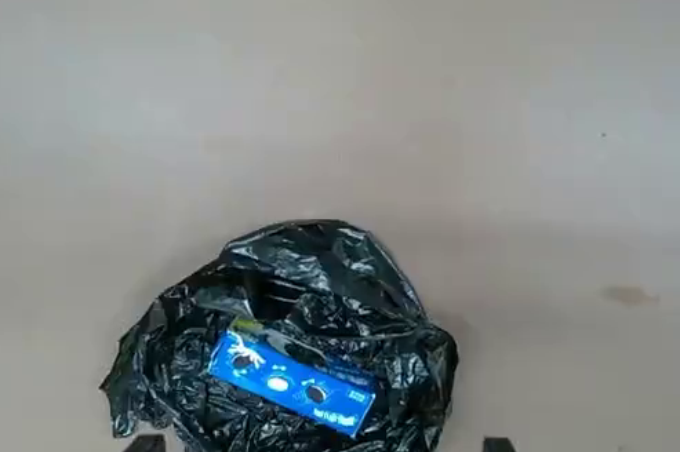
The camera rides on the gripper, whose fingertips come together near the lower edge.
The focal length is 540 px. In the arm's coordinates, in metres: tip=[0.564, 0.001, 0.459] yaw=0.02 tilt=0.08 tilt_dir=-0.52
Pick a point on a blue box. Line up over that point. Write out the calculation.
Blue box: at (244, 361)
Where the gripper would land: (326, 260)
Gap right in the picture ≈ -0.088 m
Gap up in the picture ≈ -0.111 m
Picture right, in the arm's axes = (cos(yaw), sin(yaw)) = (cos(0.02), sin(0.02)) = (1.000, 0.020)
Picture up, in the arm's axes = (-sin(yaw), cos(yaw)) = (-0.020, 1.000)
Move = gap right * picture right + gap up * picture up = -0.088 * (1.000, 0.020) + (-0.111) * (-0.020, 1.000) = (-0.086, -0.113) m
Target = tip + move = (0.564, 0.001) + (-0.086, -0.113) = (0.478, -0.112) m
Length of the move = sqrt((-0.086)^2 + (-0.113)^2) = 0.142 m
Lined up to begin with (within 0.02 m)? 0.142 >= 0.02, so no
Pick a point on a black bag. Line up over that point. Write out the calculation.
Black bag: at (317, 281)
Where the gripper would land: (326, 260)
Gap right in the picture ≈ -0.008 m
Gap up in the picture ≈ -0.019 m
Picture right, in the arm's axes = (cos(yaw), sin(yaw)) = (cos(0.02), sin(0.02)) = (1.000, 0.020)
Picture up, in the arm's axes = (-sin(yaw), cos(yaw)) = (-0.020, 1.000)
Move = gap right * picture right + gap up * picture up = -0.008 * (1.000, 0.020) + (-0.019) * (-0.020, 1.000) = (-0.008, -0.019) m
Target = tip + move = (0.564, 0.001) + (-0.008, -0.019) = (0.556, -0.018) m
Length of the move = sqrt((-0.008)^2 + (-0.019)^2) = 0.021 m
Lined up to begin with (within 0.02 m)? 0.021 >= 0.02, so no
